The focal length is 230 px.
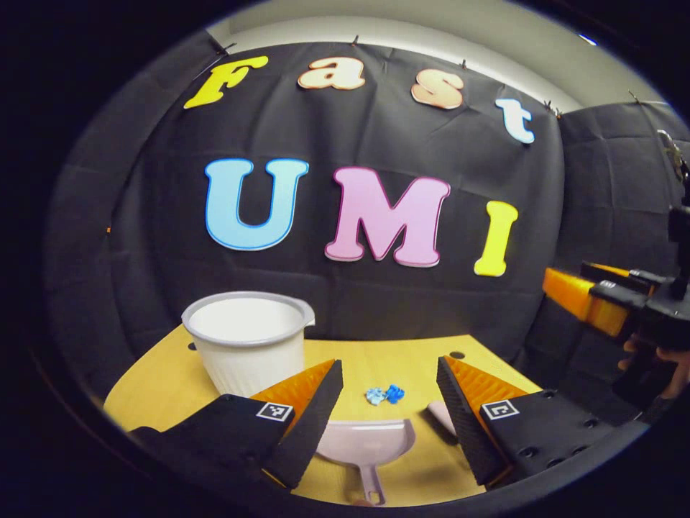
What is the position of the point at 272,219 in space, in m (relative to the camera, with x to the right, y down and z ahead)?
(-0.197, -0.118, 0.591)

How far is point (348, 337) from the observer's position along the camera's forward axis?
2.249 feet

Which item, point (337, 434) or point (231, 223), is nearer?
point (337, 434)

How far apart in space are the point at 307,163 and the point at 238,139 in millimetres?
236

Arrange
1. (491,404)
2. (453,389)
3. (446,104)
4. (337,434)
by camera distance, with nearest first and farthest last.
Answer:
1. (491,404)
2. (453,389)
3. (337,434)
4. (446,104)

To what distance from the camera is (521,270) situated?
698 mm

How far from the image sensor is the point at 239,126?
0.52m

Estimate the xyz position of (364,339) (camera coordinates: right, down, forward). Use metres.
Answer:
(0.054, 0.293, 0.693)

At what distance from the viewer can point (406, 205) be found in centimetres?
60.2

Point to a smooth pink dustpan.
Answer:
[366,444]

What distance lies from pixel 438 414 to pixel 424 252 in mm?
490

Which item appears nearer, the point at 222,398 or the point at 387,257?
the point at 222,398

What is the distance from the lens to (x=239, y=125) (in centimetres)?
51.6

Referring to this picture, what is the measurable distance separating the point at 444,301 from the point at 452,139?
59.5cm

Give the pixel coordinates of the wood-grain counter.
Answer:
(164, 381)

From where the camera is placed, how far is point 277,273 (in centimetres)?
62.6

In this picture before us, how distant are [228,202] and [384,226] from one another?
0.44 metres

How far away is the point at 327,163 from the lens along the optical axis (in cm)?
56.5

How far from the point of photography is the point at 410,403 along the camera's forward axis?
0.38 metres
